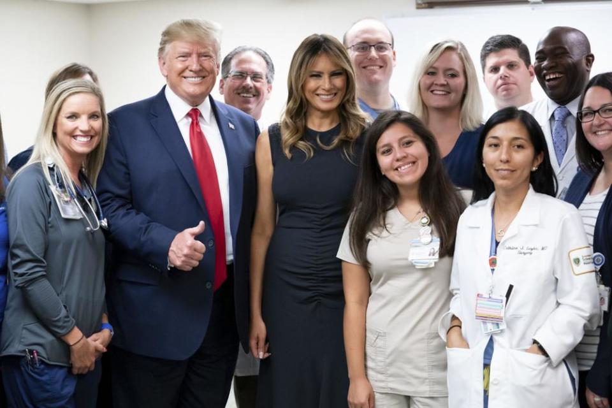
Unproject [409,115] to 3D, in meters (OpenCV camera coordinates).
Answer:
(0.39, -0.34, 2.64)

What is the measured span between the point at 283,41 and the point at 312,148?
453 cm

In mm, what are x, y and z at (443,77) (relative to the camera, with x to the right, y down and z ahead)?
(633, -583, 3205)

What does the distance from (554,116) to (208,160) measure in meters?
1.71

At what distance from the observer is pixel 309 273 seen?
268 centimetres

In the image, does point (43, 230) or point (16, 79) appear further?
point (16, 79)

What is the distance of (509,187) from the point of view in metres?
2.35

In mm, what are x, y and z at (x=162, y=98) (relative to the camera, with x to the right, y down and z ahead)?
(-593, -435, 2867)

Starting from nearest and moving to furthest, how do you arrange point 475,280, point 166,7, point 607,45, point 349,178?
1. point 475,280
2. point 349,178
3. point 607,45
4. point 166,7

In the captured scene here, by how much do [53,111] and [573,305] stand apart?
6.45 feet

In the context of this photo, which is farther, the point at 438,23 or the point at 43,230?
the point at 438,23

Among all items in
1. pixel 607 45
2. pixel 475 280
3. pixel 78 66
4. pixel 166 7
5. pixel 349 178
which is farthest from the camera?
pixel 166 7

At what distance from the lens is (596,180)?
8.36 ft

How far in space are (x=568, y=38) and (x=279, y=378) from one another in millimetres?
2210

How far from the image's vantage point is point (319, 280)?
2.68m

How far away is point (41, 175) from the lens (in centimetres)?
251

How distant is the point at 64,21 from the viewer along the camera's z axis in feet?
24.1

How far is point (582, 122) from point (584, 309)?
767 mm

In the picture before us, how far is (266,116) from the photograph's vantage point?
7168 mm

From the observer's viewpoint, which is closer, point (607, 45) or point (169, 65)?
point (169, 65)

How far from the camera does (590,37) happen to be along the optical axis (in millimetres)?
6160

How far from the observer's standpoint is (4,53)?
6.71m

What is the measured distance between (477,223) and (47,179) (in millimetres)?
1530
